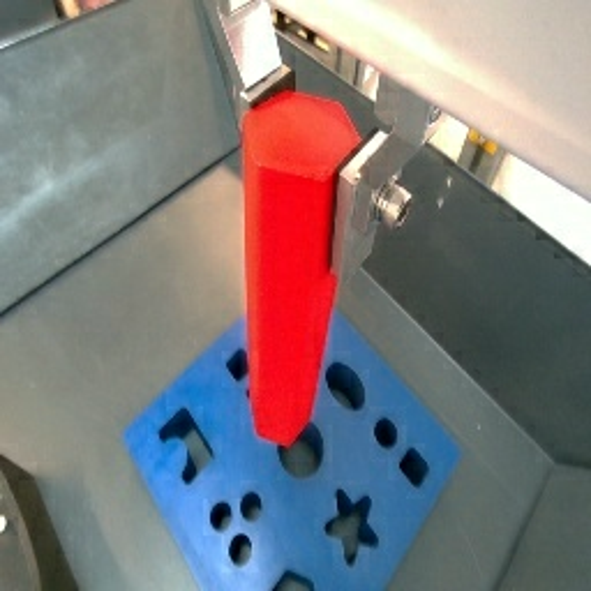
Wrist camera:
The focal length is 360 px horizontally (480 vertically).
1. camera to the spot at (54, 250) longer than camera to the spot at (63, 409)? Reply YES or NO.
YES
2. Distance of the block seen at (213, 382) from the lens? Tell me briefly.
363 mm or so.
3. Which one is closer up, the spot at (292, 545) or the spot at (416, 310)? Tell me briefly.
I'd say the spot at (292, 545).
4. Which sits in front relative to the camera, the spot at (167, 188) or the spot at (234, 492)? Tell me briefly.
The spot at (234, 492) is closer.
